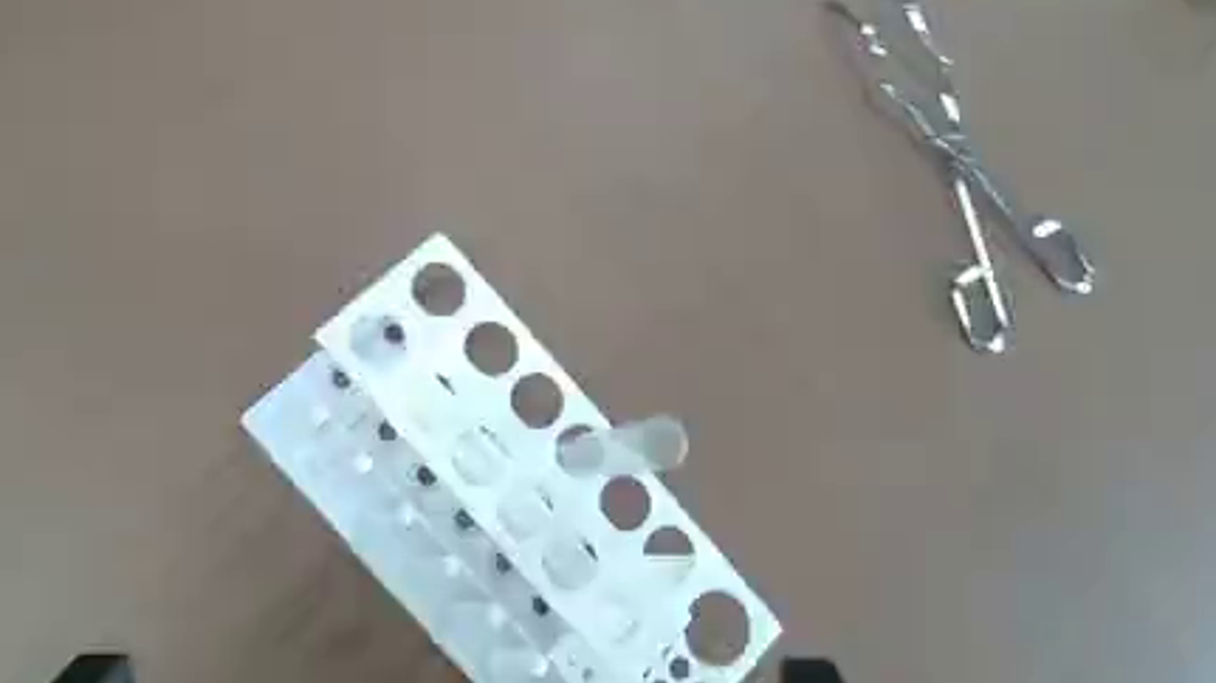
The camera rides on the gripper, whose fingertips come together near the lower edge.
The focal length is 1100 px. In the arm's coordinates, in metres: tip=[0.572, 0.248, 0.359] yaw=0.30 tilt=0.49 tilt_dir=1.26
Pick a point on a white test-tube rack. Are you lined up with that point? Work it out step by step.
White test-tube rack: at (441, 438)
Spot straight below the gripper: (282, 639)
Error right in the picture ~ 0.050 m
Error up in the picture ~ 0.078 m
Picture right, in the arm's axes = (cos(yaw), sin(yaw)) = (cos(0.30), sin(0.30)) = (0.955, 0.296)
Picture up, in the arm's axes = (-sin(yaw), cos(yaw)) = (-0.296, 0.955)
Move = error right * picture right + error up * picture up = 0.050 * (0.955, 0.296) + 0.078 * (-0.296, 0.955) = (0.025, 0.089) m
Target = tip + move = (0.572, 0.248) + (0.025, 0.089) = (0.597, 0.337) m
Distance to move = sqrt(0.025**2 + 0.089**2) = 0.092 m
Lined up (within 0.02 m)? 0.092 >= 0.02, so no
